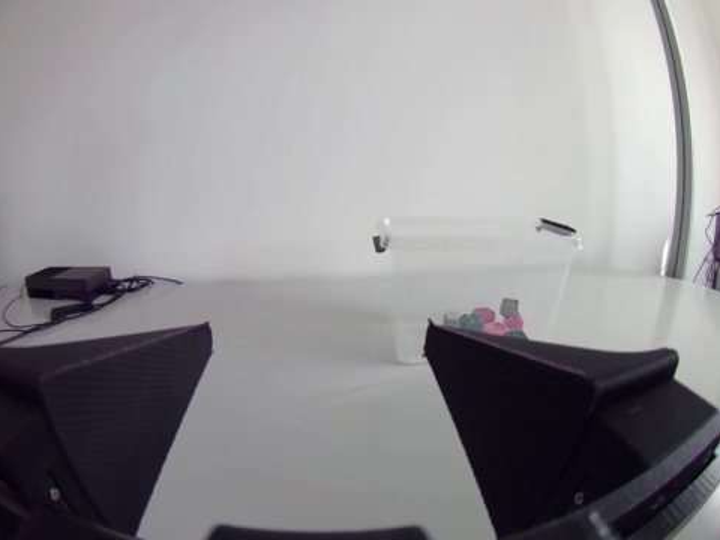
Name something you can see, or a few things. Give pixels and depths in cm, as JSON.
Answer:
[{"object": "container", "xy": [474, 285], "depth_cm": 41.0}, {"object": "bricks", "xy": [489, 318], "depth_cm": 43.2}]

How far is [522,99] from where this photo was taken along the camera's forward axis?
761 millimetres

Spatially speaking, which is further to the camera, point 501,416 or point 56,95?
point 56,95

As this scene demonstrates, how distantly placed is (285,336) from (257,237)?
12.94 inches

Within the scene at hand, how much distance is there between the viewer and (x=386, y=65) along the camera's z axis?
27.48 inches

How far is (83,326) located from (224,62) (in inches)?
26.15

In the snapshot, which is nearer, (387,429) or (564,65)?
(387,429)

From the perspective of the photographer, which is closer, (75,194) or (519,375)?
(519,375)

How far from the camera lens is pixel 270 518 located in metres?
0.213

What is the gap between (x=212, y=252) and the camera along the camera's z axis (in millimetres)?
767

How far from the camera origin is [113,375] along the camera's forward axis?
2.01 inches

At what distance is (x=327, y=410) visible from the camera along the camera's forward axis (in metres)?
0.360

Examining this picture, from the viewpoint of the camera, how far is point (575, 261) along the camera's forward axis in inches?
36.14

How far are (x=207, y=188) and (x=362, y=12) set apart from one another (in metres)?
0.576

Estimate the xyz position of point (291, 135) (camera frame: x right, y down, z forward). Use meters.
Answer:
(-0.151, -0.305, 0.717)

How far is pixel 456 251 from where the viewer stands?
390 mm

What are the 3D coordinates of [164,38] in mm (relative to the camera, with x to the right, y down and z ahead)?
(-472, -575, 594)

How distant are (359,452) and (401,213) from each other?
1.973ft
